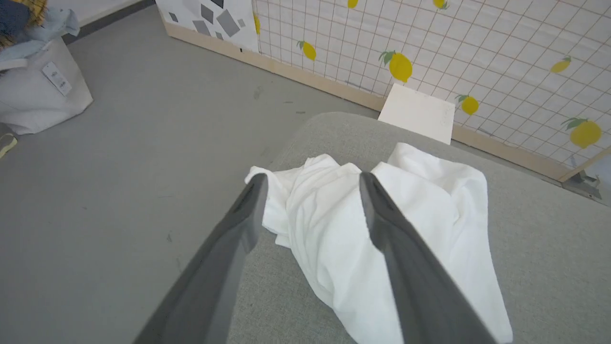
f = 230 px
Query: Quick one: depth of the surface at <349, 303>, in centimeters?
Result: I'd estimate 18.1 cm.
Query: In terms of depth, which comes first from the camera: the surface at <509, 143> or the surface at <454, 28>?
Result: That's the surface at <454, 28>.
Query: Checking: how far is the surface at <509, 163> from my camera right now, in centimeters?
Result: 84.5 cm.
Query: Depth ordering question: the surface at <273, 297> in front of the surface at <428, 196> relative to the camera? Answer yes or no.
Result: No
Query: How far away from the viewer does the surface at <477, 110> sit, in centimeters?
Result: The surface at <477, 110> sits about 78.2 cm away.
